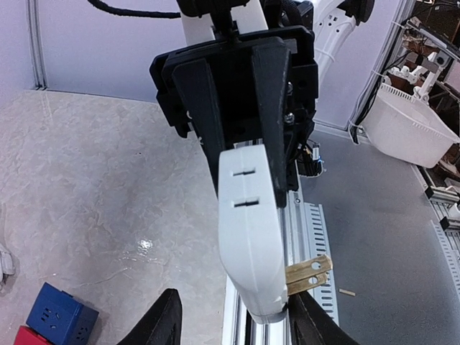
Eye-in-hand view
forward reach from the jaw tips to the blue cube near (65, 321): 1.7 inches
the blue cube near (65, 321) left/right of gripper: left
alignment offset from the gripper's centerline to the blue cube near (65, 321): left: 6.8 inches, down: 5.4 inches
